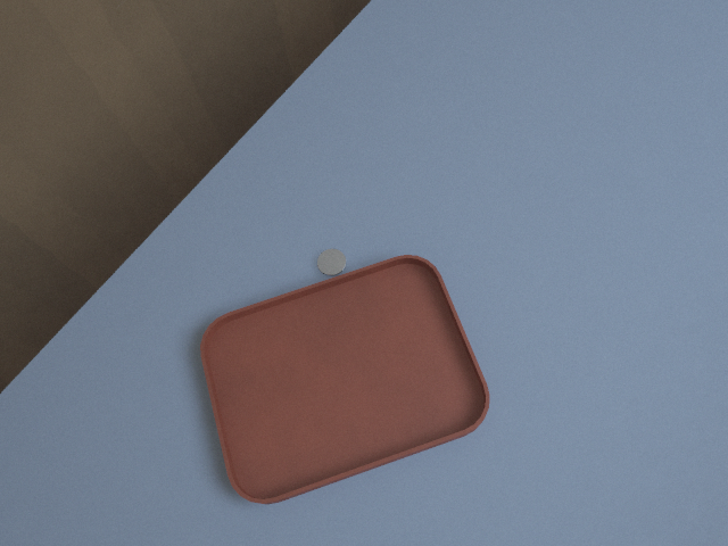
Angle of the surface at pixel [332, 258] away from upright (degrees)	90°
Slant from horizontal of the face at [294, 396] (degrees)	0°
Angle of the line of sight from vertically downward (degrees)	23°
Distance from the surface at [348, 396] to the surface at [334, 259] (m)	0.11 m
